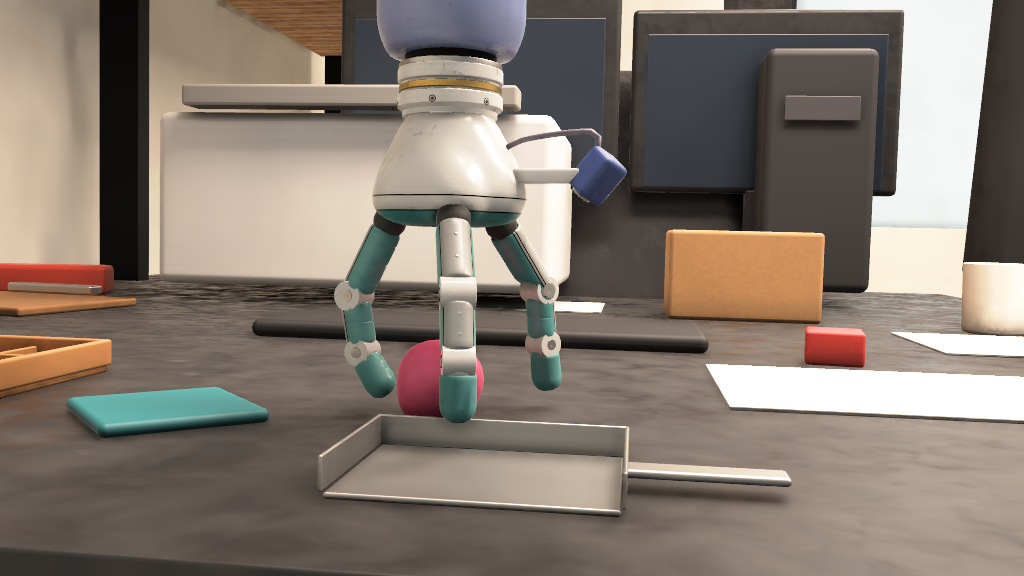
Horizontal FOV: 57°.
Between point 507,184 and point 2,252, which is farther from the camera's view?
point 2,252

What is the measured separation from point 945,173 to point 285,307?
340.3cm

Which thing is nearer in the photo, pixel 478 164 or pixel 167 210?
pixel 478 164

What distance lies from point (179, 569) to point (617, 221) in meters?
1.442

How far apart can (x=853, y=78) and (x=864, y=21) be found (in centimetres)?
15.1

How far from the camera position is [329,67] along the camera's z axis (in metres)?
3.109

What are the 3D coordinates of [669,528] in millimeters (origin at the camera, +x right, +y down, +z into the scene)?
(59, 90, 351)

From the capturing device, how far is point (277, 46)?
2882mm

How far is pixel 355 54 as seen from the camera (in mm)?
1677

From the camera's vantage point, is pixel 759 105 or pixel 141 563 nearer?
pixel 141 563

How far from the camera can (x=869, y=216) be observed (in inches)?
60.27

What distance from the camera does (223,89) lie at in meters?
1.318

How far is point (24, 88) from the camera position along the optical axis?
1.697m

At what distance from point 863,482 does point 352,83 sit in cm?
140.8

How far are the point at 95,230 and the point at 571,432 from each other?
5.711 feet

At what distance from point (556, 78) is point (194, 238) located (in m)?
0.671

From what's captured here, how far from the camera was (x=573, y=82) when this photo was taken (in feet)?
5.349

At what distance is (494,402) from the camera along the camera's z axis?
23.79 inches

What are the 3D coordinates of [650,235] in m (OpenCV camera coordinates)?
(0.249, -0.095, 1.687)

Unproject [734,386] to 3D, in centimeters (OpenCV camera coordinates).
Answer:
(16.0, 7.1, 67.5)

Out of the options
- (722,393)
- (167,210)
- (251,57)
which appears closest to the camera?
(722,393)

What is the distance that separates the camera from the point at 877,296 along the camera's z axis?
1912 mm

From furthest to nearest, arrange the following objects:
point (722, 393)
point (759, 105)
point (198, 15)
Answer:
point (198, 15)
point (759, 105)
point (722, 393)
